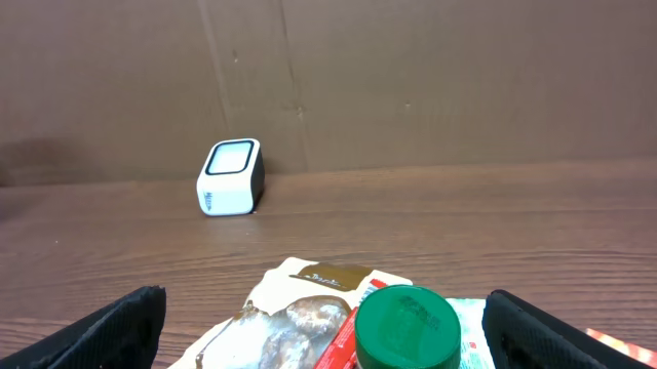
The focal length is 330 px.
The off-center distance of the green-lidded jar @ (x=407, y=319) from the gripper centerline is 5.1 centimeters to the right.
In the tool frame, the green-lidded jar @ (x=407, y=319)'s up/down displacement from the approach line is 9.4 centimeters down.
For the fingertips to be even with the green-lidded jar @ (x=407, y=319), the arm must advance 8.3 centimeters.
